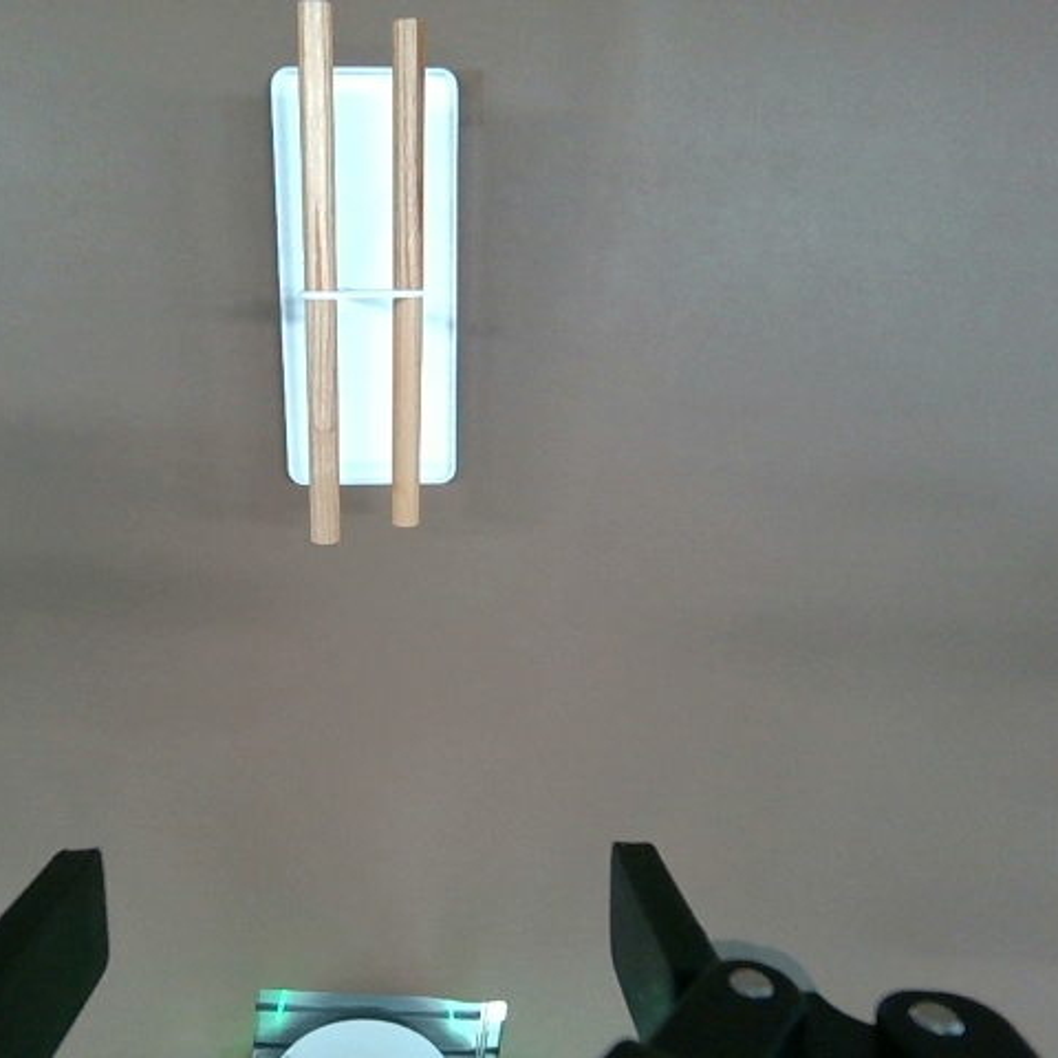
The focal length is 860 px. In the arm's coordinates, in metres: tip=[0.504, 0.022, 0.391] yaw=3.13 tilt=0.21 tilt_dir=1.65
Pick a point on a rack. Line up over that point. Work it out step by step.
Rack: at (369, 265)
Where the gripper would land: (385, 464)
Error right in the image ≈ -0.006 m
Error up in the image ≈ 0.117 m
Image right, in the arm's axes = (cos(yaw), sin(yaw)) = (cos(3.13), sin(3.13)) = (-1.000, 0.012)
Image up, in the arm's axes = (-sin(yaw), cos(yaw)) = (-0.012, -1.000)
Move = error right × image right + error up × image up = -0.006 × (-1.000, 0.012) + 0.117 × (-0.012, -1.000) = (0.005, -0.117) m
Goal = tip + move = (0.504, 0.022) + (0.005, -0.117) = (0.509, -0.095) m
Distance to move = √(0.005² + (-0.117)²) = 0.117 m
Lined up already (within 0.02 m)? 0.117 ≥ 0.02, so no
